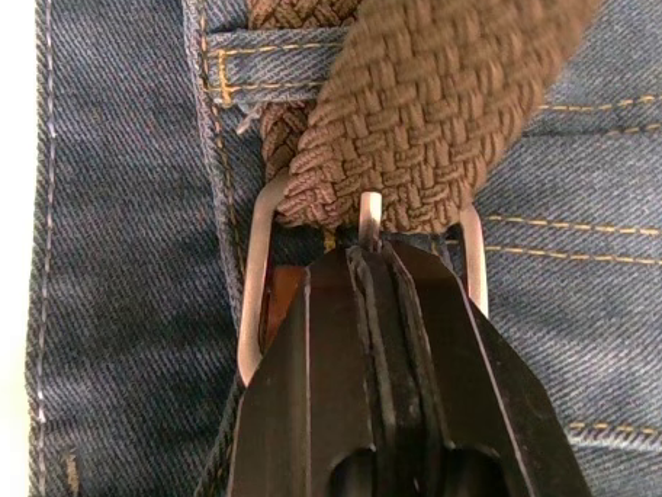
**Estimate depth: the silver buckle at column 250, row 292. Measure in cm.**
Approximately 9.8 cm.

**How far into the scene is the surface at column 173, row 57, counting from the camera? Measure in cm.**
11.5 cm.

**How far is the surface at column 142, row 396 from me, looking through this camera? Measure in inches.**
Somewhere near 4.2 in.

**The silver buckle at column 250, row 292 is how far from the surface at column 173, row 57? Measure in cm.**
Somewhere around 5.3 cm.

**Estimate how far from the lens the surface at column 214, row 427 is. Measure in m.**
Looks like 0.106 m.

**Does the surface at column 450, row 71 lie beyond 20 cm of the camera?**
no

